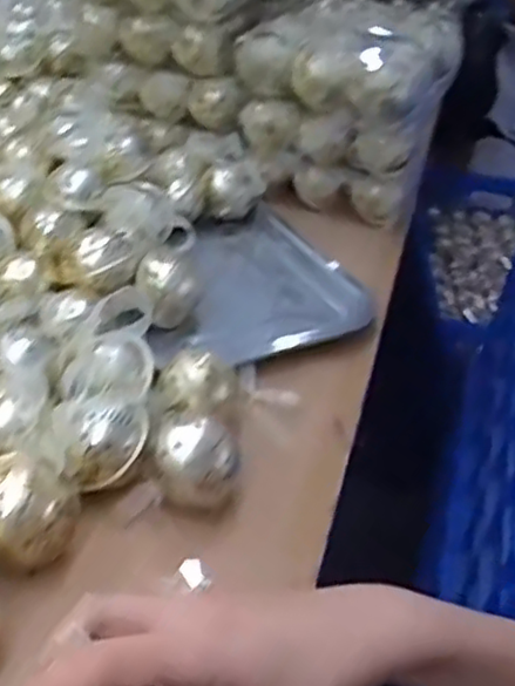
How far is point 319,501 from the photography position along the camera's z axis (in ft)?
1.61

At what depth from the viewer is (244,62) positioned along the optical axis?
0.71 metres

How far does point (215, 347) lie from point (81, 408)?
0.18 meters

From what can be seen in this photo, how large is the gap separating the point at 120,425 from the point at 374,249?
0.43 m

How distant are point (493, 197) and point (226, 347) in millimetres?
1727

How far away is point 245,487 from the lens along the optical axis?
1.584 feet

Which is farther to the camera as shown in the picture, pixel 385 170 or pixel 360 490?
pixel 360 490

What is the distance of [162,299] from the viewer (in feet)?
1.88

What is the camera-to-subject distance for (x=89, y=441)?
43.4 centimetres

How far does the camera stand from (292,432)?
1.730 ft

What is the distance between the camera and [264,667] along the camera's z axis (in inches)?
12.21

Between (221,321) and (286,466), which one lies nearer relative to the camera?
(286,466)

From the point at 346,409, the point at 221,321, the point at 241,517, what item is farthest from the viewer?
the point at 221,321

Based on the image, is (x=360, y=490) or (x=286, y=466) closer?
(x=286, y=466)

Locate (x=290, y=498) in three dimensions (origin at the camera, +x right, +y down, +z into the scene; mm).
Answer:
(20, 98, 489)

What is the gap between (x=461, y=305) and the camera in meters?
1.55

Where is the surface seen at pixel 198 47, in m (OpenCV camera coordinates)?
(-0.058, -0.291, 0.734)

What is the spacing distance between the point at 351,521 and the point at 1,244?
821 mm

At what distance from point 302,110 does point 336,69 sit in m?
0.05

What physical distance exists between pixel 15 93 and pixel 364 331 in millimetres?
508

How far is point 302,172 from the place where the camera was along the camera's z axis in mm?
777

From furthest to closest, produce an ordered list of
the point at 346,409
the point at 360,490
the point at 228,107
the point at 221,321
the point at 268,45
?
the point at 360,490
the point at 228,107
the point at 268,45
the point at 221,321
the point at 346,409

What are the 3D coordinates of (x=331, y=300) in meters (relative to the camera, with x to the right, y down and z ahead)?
(0.062, -0.036, 0.648)
